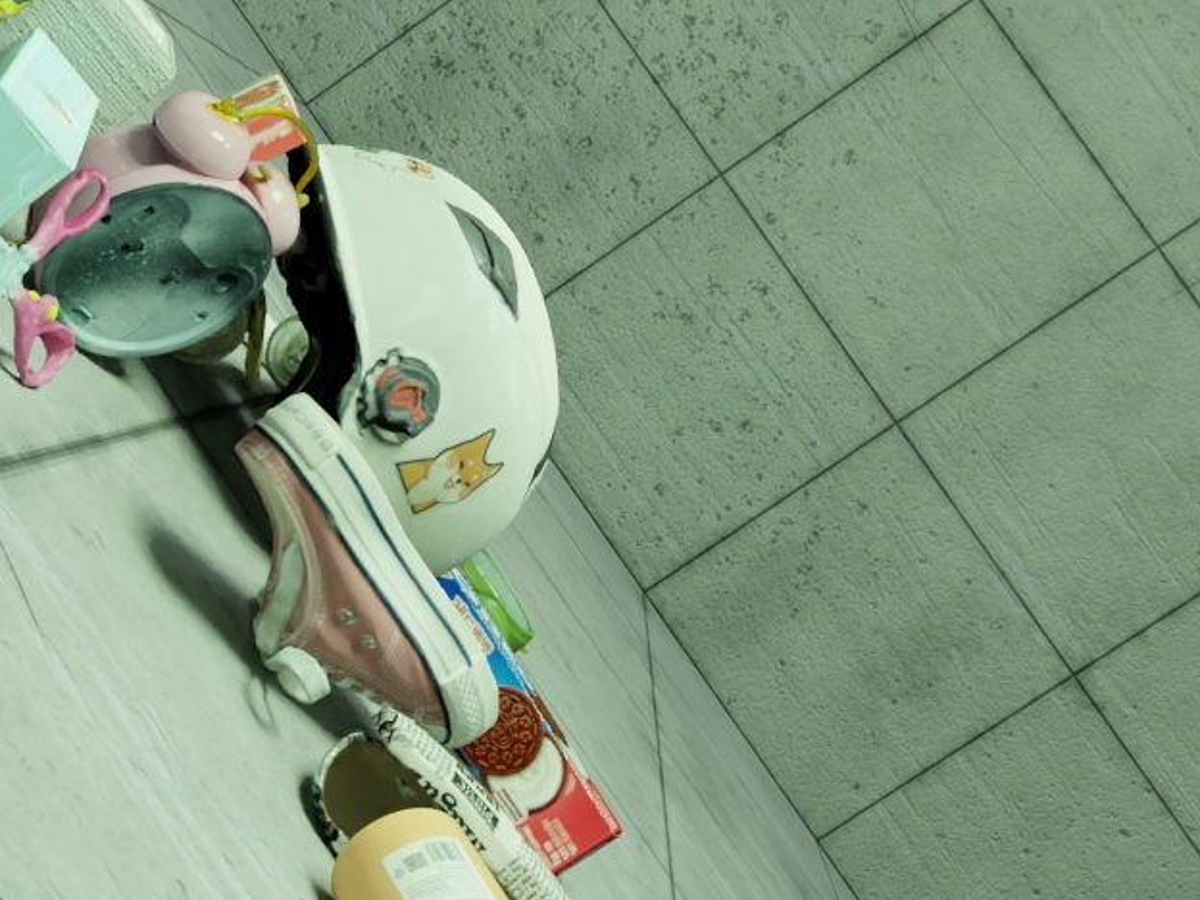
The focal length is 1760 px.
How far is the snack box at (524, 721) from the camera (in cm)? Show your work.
Endpoints: (444, 574), (575, 864)
Real size: about 19.5 cm
Apparent size = sqrt((575 - 444)^2 + (864 - 574)^2) = 318 px
Distance from the camera = focal length * real size / apparent size = 1760 * 19.5 / 318 = 107.9 cm
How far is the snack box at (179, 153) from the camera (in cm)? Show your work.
Endpoints: (84, 144), (306, 143)
Real size: about 12.0 cm
Apparent size = sqrt((306 - 84)^2 + (144 - 143)^2) = 222 px
Distance from the camera = focal length * real size / apparent size = 1760 * 12.0 / 222 = 95.1 cm
